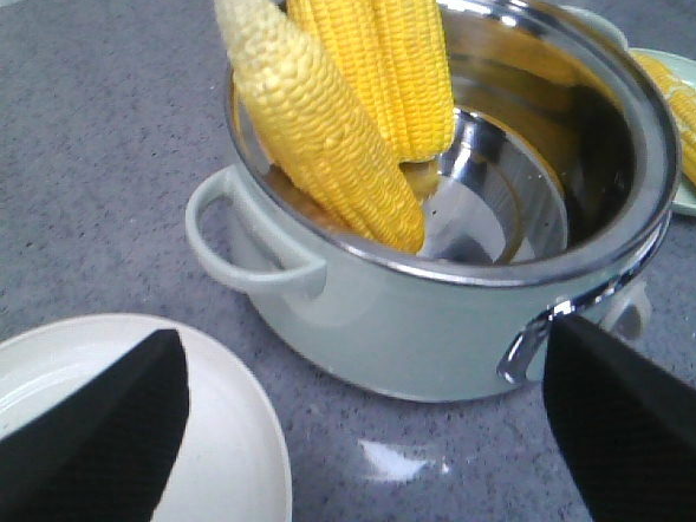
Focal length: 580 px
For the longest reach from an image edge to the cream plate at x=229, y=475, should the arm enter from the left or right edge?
Right.
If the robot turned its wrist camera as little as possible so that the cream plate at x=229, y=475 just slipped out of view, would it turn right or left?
Right.
